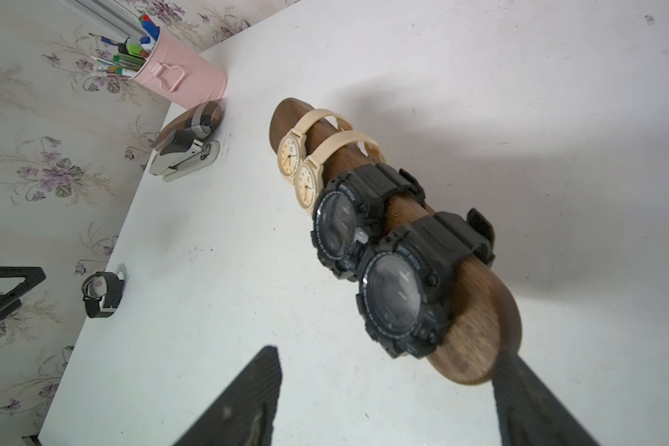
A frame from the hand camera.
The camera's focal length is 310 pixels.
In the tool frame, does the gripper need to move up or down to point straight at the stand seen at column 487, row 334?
down
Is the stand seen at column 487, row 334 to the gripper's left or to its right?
right
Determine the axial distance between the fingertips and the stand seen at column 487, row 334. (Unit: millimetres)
32
